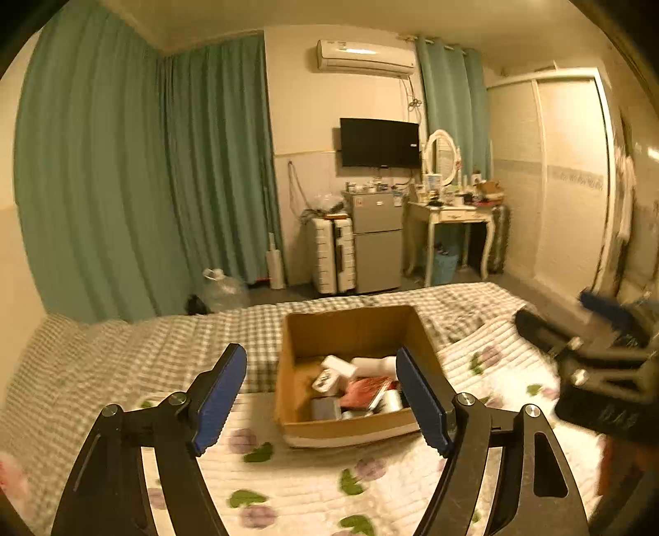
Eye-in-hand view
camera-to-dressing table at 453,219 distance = 1.81 m
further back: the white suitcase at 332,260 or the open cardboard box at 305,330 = the white suitcase
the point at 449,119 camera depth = 1.82 m
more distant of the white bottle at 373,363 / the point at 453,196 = the point at 453,196
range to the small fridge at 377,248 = 1.92 m
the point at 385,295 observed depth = 0.65 m
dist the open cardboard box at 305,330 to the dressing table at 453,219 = 1.88 m
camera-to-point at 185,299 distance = 1.94 m
